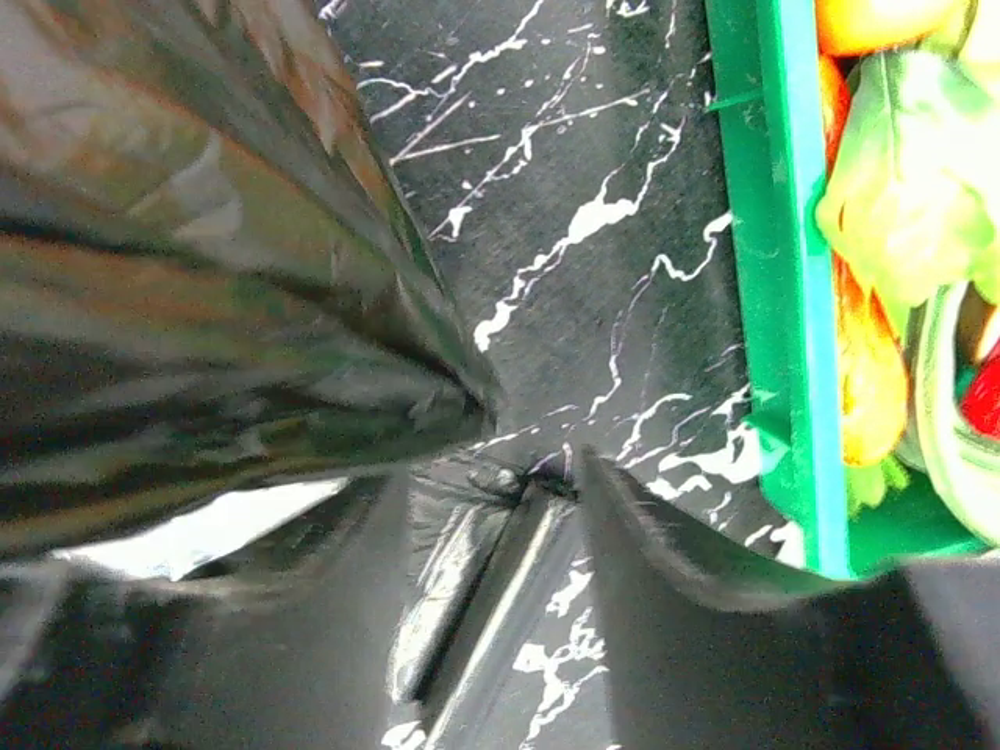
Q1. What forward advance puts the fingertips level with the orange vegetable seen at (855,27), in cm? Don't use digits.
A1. ten centimetres

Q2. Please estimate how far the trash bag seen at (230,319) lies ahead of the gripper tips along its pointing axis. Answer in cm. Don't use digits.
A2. seven centimetres

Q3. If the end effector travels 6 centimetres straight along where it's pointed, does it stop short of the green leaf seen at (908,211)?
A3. yes

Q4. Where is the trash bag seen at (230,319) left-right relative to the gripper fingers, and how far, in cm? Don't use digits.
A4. nine centimetres left

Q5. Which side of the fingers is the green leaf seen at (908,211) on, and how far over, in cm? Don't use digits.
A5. thirteen centimetres right

